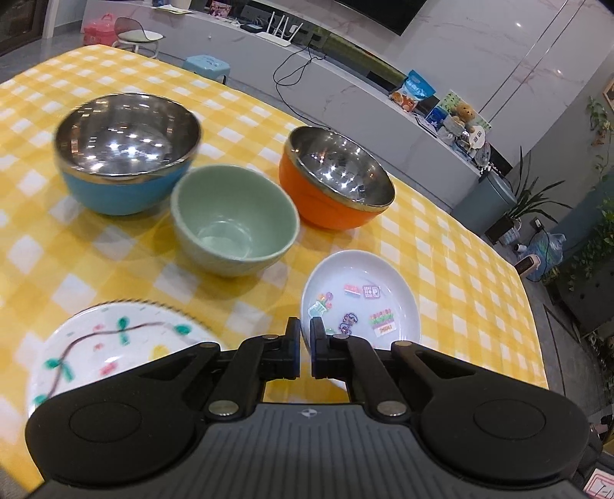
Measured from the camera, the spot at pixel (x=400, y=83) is 1.390 m away.
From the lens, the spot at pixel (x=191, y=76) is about 0.389 m away.
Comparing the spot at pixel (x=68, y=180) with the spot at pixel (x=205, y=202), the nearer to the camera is the spot at pixel (x=68, y=180).
